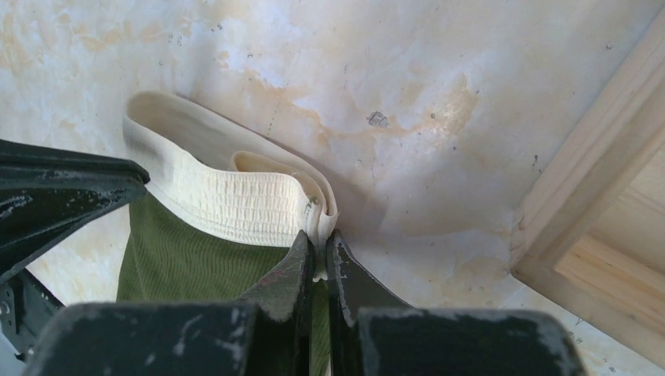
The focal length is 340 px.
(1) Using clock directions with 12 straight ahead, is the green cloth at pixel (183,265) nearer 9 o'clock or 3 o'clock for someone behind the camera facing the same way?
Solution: 9 o'clock
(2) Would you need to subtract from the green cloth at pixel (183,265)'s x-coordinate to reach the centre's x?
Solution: no
